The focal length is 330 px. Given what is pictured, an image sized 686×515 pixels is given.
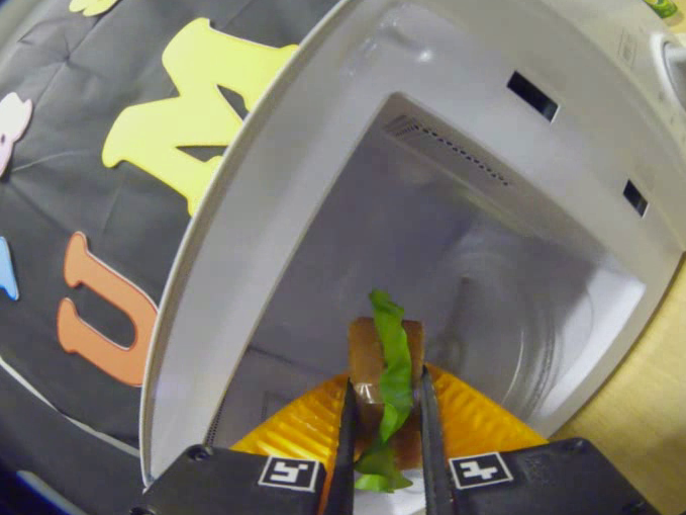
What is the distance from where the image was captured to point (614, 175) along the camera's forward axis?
9.8cm

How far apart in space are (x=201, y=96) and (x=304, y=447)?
1.905 ft

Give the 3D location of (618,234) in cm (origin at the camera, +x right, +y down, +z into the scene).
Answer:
(12.7, -1.1, 10.9)

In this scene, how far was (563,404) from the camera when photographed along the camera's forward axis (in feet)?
0.46

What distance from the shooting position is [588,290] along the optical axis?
6.16 inches

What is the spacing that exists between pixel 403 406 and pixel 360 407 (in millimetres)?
17

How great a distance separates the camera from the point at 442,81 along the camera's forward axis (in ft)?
0.28

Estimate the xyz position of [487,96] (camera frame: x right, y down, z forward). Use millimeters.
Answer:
(47, -61, 88)

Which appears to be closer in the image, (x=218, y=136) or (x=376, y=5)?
(x=376, y=5)

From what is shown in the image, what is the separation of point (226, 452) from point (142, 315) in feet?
1.84

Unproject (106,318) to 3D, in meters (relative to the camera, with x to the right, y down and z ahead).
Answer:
(-0.472, 0.139, 0.504)

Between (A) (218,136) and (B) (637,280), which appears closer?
(B) (637,280)

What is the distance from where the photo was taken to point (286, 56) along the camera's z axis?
0.44m

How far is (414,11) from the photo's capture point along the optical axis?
74 mm

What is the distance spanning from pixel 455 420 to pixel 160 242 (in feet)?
1.75

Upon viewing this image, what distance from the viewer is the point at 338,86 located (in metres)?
0.08

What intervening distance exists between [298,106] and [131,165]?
0.56 m

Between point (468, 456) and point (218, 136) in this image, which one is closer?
point (468, 456)

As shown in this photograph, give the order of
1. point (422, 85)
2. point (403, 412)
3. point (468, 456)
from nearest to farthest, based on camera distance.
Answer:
point (468, 456), point (422, 85), point (403, 412)

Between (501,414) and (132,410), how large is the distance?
747 millimetres

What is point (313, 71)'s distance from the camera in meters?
0.08

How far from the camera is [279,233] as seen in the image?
97 mm

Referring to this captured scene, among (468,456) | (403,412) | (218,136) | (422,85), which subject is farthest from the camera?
(218,136)
